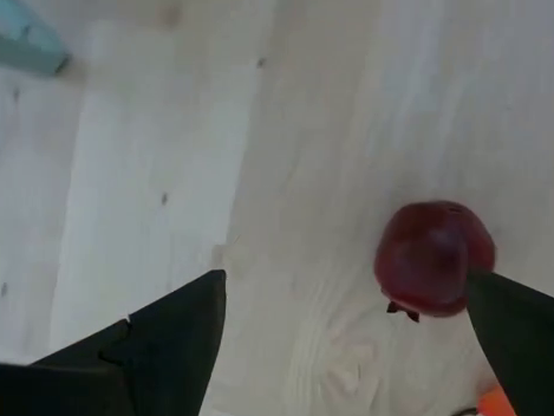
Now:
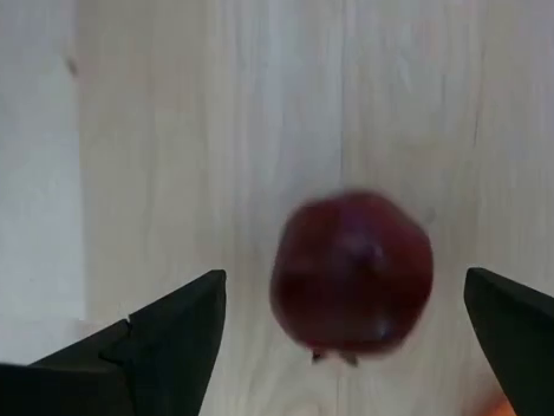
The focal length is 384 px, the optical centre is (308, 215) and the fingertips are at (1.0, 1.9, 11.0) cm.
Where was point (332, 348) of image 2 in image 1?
[406, 303]
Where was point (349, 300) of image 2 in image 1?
[433, 272]
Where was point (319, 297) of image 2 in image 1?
[413, 265]
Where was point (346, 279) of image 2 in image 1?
[436, 258]
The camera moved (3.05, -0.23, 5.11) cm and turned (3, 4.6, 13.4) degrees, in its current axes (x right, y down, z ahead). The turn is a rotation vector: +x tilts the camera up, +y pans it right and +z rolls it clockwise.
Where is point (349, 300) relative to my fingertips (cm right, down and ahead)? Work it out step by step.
In image 1: (433, 272)
Lens distortion: small
Corrected for the turn = (433, 272) rotated by (-3, -4.6, -13.4) degrees = (413, 264)
Parallax in x = 413 − 349 = 64 px
Pixels from centre = 413 − 308 = 105 px
Depth = (focal length × move right − pixels from centre × move ahead) / parallax = (384 × 3.05 − 105 × 5.11) / 64 = (1171.2 − 536.55) / 64 = 634.65 / 64 = 9.9 cm
Right of the camera = (x − centre x) × depth / focal length = (349 − 308) × 9.9 / 384 = 1.1 cm
Down from the camera = (y − centre y) × depth / focal length = (300 − 215) × 9.9 / 384 = 2.2 cm
Offset = (right, down, depth) − fingertips = (1.1, 2.2, 9.9) − (1.0, 1.9, 11.0) = (0.1, 0.3, -1.1) cm
Between the fingers? yes
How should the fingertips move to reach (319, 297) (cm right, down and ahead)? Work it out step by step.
In image 1: (413, 265)
Lens distortion: small
Corrected for the turn = (413, 265) rotated by (-3, -4.6, -13.4) degrees = (392, 262)
Parallax in x = 392 − 319 = 73 px
Pixels from centre = 392 − 308 = 84 px
Depth = (focal length × move right − pixels from centre × move ahead) / parallax = (384 × 3.05 − 84 × 5.11) / 73 = (1171.2 − 429.24) / 73 = 741.96 / 73 = 10.2 cm
Right of the camera = (x − centre x) × depth / focal length = (319 − 308) × 10.2 / 384 = 0.3 cm
Down from the camera = (y − centre y) × depth / focal length = (297 − 215) × 10.2 / 384 = 2.2 cm
Offset = (right, down, depth) − fingertips = (0.3, 2.2, 10.2) − (1.0, 1.9, 11.0) = (-0.7, 0.3, -0.8) cm
Between the fingers? yes
